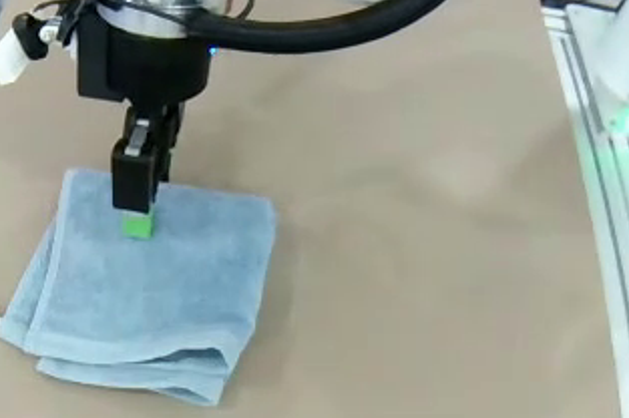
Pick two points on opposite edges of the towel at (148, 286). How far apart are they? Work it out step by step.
Real size ≈ 19.2 cm
Opposite edges: (29, 266), (257, 305)
Size in the image = √((257 - 29)² + (305 - 266)²) = 231 px
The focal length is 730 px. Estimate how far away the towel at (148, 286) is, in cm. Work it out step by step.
Depth = focal length · real size / size in the image = 730 · 19.2 / 231 = 60.7 cm
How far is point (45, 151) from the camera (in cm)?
64.2
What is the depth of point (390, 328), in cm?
56.5
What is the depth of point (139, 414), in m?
0.53
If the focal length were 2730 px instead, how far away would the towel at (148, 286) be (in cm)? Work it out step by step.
Depth = focal length · real size / size in the image = 2730 · 19.2 / 231 = 226.9 cm
